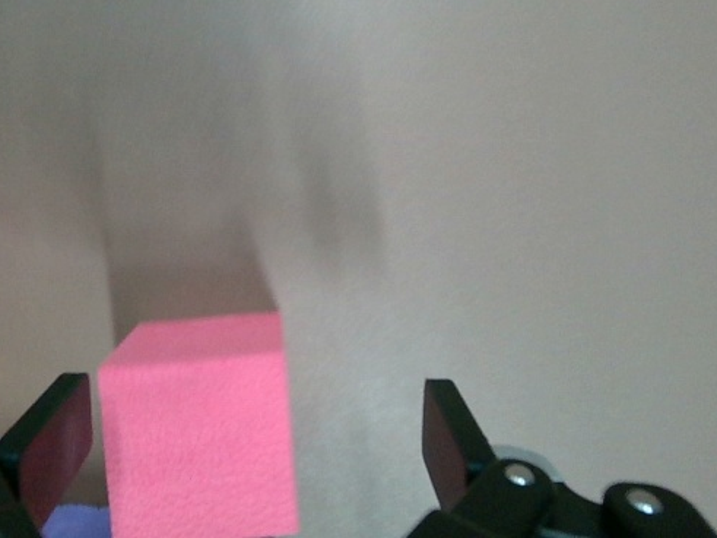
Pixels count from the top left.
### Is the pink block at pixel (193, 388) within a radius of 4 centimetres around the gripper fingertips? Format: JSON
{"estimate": true}

